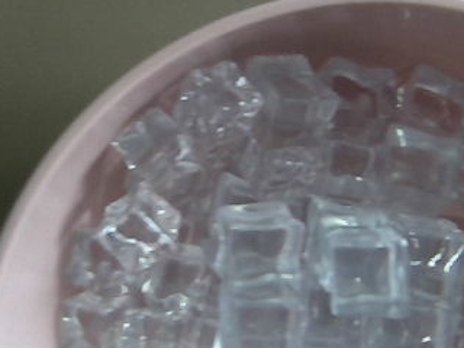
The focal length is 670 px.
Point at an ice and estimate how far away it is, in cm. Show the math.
Pixel: (441, 105)
Opposite edges: (427, 131), (450, 77)
Size in the image = √((450 - 427)² + (131 - 77)²) = 59 px
Physical size ≈ 1.8 cm
Distance from the camera = focal length · physical size / size in the image = 670 · 1.8 / 59 = 20.4 cm
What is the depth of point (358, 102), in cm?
21.1
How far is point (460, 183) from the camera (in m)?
0.212
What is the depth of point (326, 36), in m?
0.190
